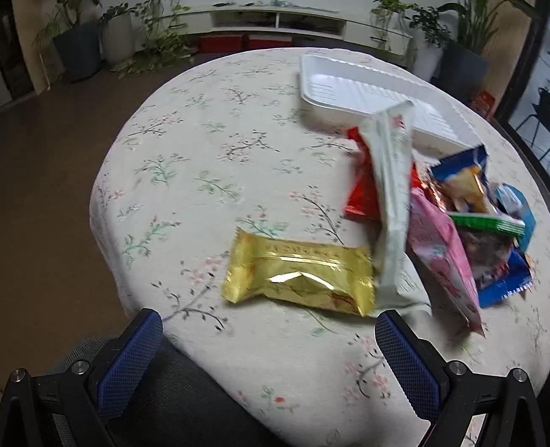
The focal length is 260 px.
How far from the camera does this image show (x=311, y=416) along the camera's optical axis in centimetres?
11.2

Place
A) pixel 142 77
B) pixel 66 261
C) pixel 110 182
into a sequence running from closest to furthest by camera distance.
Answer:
pixel 110 182, pixel 66 261, pixel 142 77

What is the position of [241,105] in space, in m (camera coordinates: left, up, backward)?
(0.040, 0.146, -0.295)

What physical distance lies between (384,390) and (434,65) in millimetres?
2376

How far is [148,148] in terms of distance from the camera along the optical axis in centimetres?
23.5

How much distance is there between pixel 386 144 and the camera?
0.17m

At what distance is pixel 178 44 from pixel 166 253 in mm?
1986

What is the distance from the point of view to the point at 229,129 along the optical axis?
0.26 meters

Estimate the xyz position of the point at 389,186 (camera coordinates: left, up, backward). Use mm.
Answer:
(-72, 24, -152)

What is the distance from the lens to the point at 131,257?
16.4 centimetres

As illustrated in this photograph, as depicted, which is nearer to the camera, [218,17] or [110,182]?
[110,182]

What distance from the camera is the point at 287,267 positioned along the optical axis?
149 millimetres

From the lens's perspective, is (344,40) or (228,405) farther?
(344,40)

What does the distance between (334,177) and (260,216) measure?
0.08m

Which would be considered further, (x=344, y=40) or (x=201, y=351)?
(x=344, y=40)

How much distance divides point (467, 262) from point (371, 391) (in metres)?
0.10

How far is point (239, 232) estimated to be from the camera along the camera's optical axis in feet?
0.56

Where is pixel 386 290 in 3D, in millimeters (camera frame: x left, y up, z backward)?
(-65, -38, -138)

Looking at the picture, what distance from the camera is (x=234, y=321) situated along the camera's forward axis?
0.474 ft

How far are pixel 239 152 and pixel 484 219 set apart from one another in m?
0.21

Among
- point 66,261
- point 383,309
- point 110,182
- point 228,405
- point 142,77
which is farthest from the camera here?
point 142,77

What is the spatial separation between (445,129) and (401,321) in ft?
1.25

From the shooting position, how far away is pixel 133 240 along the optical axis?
0.566ft
